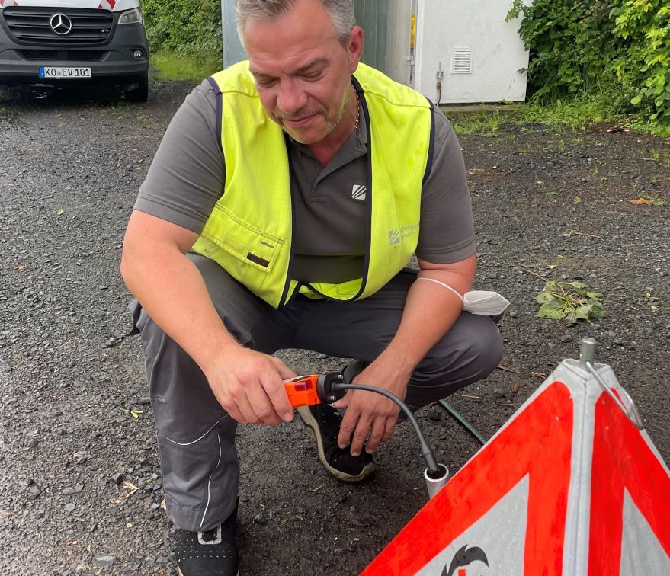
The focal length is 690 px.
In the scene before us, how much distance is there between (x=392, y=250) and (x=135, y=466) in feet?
3.99

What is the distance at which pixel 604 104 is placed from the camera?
7.32 m

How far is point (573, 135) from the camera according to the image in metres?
6.75

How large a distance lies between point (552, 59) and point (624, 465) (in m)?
7.62

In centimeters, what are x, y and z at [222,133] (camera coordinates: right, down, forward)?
(-30, -41, 184)

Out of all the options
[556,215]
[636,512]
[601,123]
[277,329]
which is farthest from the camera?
[601,123]

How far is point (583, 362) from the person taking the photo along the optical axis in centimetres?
114

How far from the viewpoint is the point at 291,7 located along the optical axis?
1686 mm

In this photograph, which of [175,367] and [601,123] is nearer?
[175,367]

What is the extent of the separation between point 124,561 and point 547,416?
145cm

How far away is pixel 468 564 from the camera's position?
1181 mm

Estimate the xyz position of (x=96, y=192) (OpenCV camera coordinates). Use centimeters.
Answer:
(-186, -74, 537)

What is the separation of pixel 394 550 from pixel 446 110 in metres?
7.13

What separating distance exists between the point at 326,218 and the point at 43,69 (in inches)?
286

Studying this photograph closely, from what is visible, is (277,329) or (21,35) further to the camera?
(21,35)

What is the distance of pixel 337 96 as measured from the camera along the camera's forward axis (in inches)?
71.6

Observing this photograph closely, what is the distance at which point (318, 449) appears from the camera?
250cm

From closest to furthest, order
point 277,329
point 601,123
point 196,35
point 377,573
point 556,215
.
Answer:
point 377,573 → point 277,329 → point 556,215 → point 601,123 → point 196,35

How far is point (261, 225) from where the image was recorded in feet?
6.25

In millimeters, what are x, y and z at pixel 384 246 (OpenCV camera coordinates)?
(142, -119, 1986)

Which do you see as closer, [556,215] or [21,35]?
[556,215]

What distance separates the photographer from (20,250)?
429 centimetres

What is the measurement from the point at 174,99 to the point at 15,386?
7.05 m
